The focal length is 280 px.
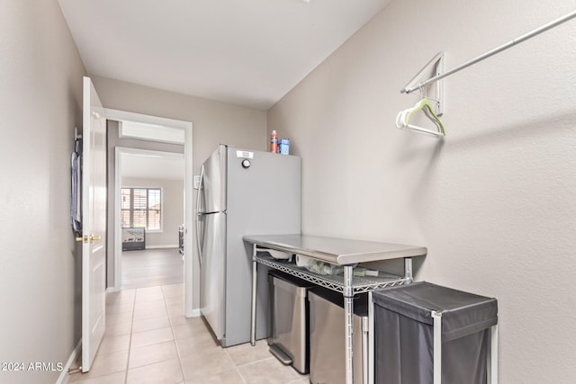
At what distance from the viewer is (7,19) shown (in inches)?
45.7

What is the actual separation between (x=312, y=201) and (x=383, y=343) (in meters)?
1.46

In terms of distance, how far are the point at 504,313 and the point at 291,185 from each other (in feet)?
5.95

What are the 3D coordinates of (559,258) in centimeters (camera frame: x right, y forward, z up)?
(100, 104, -25)

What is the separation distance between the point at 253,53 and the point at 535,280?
235 centimetres

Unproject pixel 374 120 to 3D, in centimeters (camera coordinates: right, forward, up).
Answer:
(59, 193, 49)

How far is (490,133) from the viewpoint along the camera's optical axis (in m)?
1.27

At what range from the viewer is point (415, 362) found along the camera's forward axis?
1.08m

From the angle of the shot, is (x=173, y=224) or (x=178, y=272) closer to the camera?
(x=178, y=272)

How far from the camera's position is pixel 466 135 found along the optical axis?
1.37 m

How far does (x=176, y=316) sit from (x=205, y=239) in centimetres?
98

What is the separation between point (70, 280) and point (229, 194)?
4.25 feet

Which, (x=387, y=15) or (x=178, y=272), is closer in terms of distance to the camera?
(x=387, y=15)

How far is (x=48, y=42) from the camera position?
1.65 metres

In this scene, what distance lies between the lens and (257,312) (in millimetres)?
2432

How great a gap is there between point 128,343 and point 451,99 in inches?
117

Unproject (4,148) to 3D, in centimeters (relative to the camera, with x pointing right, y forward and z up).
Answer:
(-113, 113, 17)

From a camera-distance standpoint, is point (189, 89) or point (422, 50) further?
point (189, 89)

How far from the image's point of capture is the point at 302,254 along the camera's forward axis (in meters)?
1.52

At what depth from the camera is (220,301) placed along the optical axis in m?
2.36

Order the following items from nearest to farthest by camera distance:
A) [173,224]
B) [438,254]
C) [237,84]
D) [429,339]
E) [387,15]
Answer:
[429,339] → [438,254] → [387,15] → [237,84] → [173,224]

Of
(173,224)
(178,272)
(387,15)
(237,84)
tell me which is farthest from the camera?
(173,224)

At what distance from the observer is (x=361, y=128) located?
2.04 m
